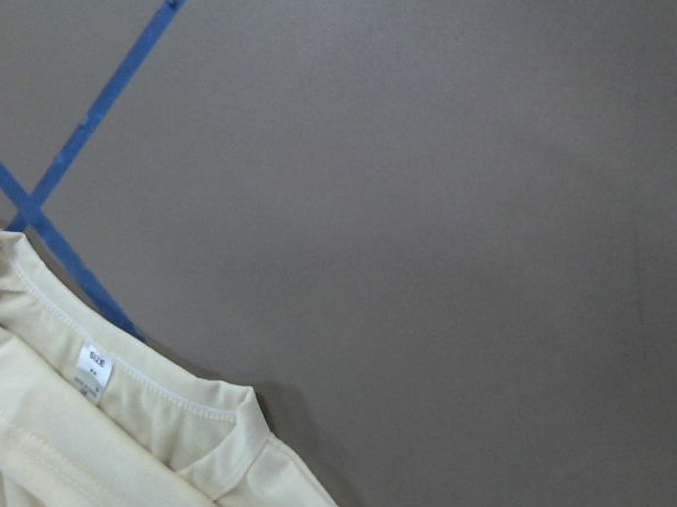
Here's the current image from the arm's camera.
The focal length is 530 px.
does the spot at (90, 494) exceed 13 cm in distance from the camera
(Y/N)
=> Y.
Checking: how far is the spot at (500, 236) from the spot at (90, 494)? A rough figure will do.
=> Approximately 21 cm.
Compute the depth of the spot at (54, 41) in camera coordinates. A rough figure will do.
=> Approximately 28 cm.
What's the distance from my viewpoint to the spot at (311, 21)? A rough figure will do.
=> Approximately 23 cm.
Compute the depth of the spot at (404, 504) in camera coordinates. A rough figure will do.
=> Approximately 20 cm.
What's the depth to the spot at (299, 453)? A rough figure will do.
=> Approximately 22 cm.
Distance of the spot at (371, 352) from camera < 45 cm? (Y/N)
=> Y.
